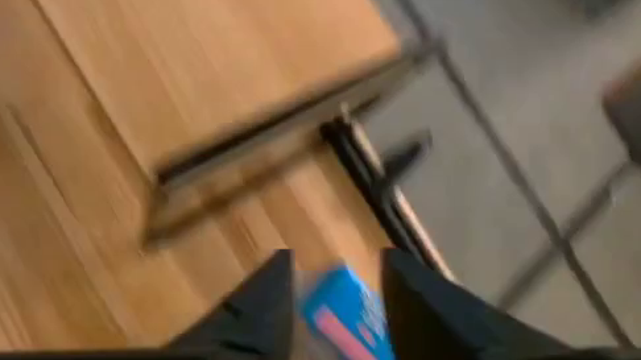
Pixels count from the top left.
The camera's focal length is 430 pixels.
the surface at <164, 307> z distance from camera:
12.5 inches
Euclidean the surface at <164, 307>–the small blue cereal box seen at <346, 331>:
5.9 inches
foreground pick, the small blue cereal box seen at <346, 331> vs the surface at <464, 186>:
The small blue cereal box seen at <346, 331>
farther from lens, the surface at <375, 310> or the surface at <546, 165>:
The surface at <546, 165>
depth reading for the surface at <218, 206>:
14.2 inches
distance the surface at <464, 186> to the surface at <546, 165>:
20.7 inches
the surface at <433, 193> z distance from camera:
62.9 inches
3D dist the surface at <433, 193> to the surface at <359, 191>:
48.5 inches
